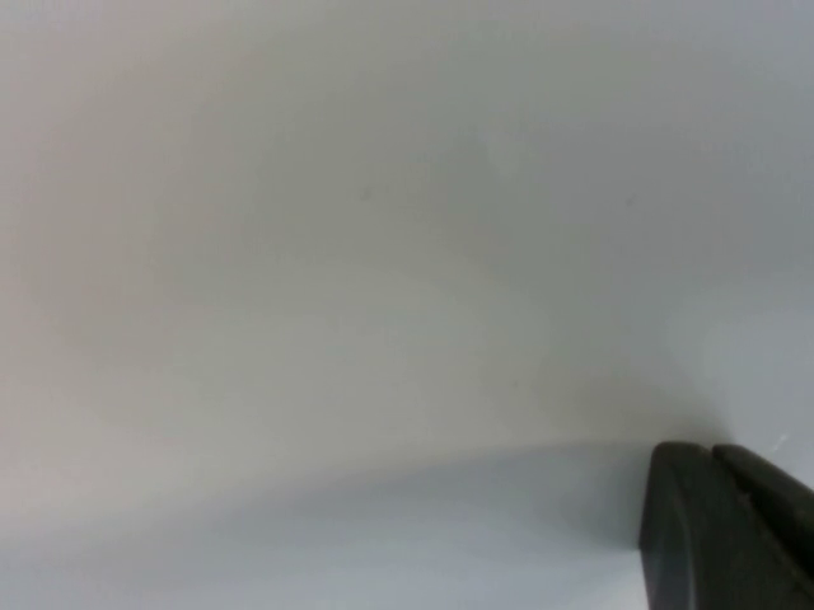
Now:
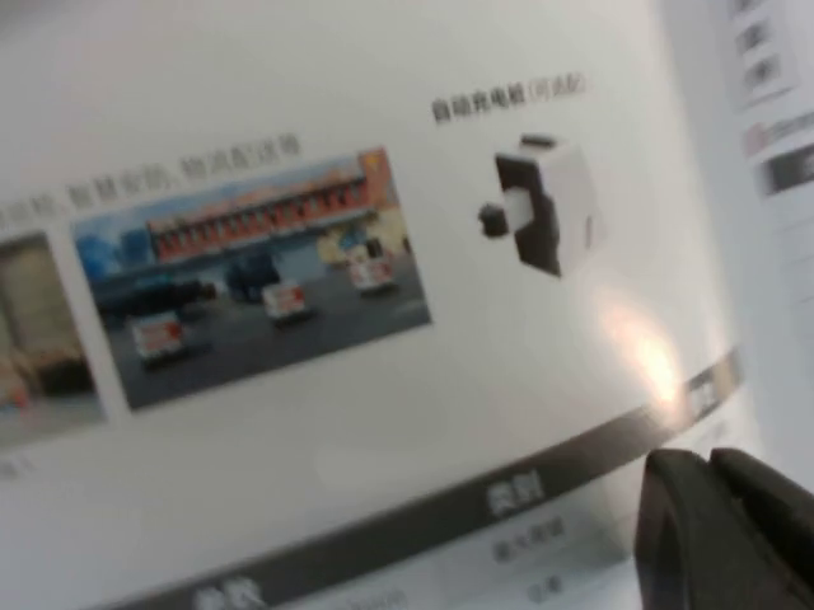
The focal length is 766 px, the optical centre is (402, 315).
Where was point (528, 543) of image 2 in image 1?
out of view
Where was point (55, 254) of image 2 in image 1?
out of view
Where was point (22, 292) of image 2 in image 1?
out of view
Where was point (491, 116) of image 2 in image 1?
out of view
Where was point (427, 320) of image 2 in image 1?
out of view
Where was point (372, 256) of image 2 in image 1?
out of view
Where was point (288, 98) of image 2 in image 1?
out of view
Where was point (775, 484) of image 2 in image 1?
on the gripper
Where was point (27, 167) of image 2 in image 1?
out of view
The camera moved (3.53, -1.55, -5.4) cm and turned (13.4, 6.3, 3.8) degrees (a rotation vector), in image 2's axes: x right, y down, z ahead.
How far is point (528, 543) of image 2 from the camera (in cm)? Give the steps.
In image 1: out of view, so can't triangulate
Estimated depth ≈ 15.1 cm
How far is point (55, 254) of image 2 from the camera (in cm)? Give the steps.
In image 1: out of view, so can't triangulate
Estimated depth ≈ 13.1 cm
